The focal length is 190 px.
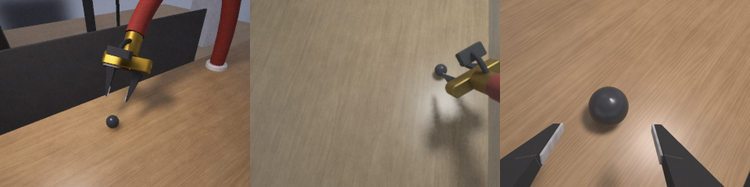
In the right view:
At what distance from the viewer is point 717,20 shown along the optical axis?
0.291m

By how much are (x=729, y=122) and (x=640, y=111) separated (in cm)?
10.4

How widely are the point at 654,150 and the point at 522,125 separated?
5.32 inches

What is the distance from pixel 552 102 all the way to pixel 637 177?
0.117 metres

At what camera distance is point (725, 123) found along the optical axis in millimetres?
212

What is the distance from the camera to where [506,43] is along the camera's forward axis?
233mm

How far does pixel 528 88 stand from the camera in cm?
20.9

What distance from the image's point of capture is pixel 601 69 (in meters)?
0.229

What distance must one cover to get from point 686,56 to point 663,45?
36mm

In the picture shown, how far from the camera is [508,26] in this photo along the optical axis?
245 millimetres

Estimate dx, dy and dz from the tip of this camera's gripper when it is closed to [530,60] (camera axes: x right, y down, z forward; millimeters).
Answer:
(-101, -60, 107)

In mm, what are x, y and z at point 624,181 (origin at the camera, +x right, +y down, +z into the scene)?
(0, 83, 175)

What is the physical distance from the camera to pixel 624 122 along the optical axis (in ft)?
0.660

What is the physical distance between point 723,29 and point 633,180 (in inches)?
10.01

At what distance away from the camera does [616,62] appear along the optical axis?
0.236 m

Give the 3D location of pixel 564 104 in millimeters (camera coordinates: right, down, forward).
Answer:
(-65, 12, 204)

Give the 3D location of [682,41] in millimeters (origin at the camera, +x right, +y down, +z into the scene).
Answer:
(82, -74, 264)

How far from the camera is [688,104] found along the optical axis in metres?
0.219

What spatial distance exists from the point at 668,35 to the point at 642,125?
0.142 metres
